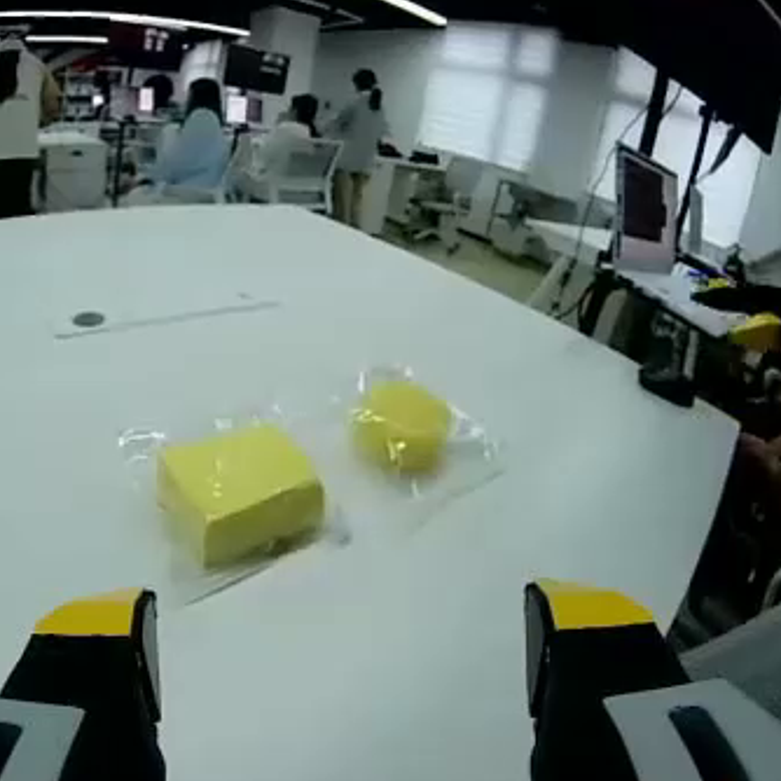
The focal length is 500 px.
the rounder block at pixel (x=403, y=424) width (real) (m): 0.079
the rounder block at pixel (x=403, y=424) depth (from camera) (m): 0.374
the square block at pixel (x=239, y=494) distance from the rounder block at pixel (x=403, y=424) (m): 0.148
